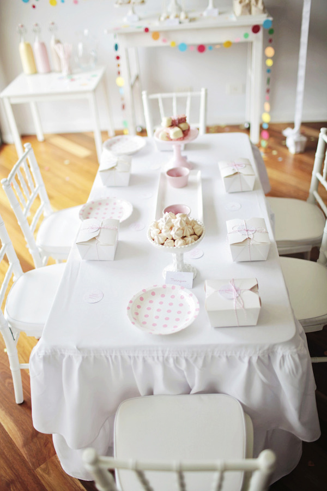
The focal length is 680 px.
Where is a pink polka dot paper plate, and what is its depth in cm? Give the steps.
Pixel: (163, 309)
Endpoints: (127, 312), (198, 305)
Span in the image = sqrt((198 - 127)**2 + (312 - 305)**2) = 71 px
True span ~ 23.0 cm
Distance = focal length * true span / span in the image = 680 * 23.0 / 71 = 220.3 cm
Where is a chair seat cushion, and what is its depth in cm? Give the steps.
Pixel: (33, 298)
Endpoints: (17, 328), (52, 264)
Span in the image = sqrt((52 - 17)**2 + (328 - 264)**2) = 73 px
True span ~ 27.7 cm
Distance = focal length * true span / span in the image = 680 * 27.7 / 73 = 258.0 cm
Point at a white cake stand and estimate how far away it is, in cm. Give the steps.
Pixel: (179, 254)
Endpoints: (162, 270), (205, 234)
Span in the image = sqrt((205 - 162)**2 + (270 - 234)**2) = 56 px
True span ~ 18.4 cm
Distance = focal length * true span / span in the image = 680 * 18.4 / 56 = 223.4 cm
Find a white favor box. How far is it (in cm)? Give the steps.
Pixel: (232, 302)
Endpoints: (205, 301), (260, 303)
Span in the image = sqrt((260 - 205)**2 + (303 - 301)**2) = 55 px
True span ~ 16.9 cm
Distance = focal length * true span / span in the image = 680 * 16.9 / 55 = 208.9 cm
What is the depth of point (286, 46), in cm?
434.6
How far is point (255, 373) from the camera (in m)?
2.08
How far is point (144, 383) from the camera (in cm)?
214.8
